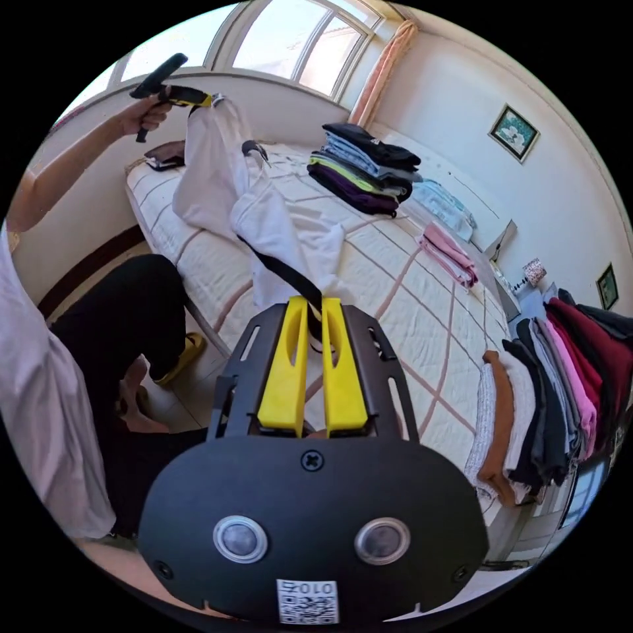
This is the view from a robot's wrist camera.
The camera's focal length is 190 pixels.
Question: Let me know the depth of the point at [202, 353]. (Unit: inches)
Answer: Looking through the camera, the point at [202, 353] is about 30.5 inches away.

Question: How far are the point at [467, 265] and the point at [430, 208] from each other? (Unit: inches)
Answer: The estimated distance from the point at [430, 208] to the point at [467, 265] is 45.6 inches.

Question: am i right that the point at [231, 338] is further from camera than the point at [430, 208]
Write 1 for yes and 0 for no.
Answer: 0

Question: Which one is more in the foreground, the point at [426, 359] or the point at [467, 265]?
Answer: When the point at [426, 359] and the point at [467, 265] are compared by distance to the camera, the closer is the point at [426, 359].

Question: Find the depth of the point at [377, 370]. (Unit: inches)
Answer: Seen from the camera, the point at [377, 370] lies at a depth of 3.0 inches.

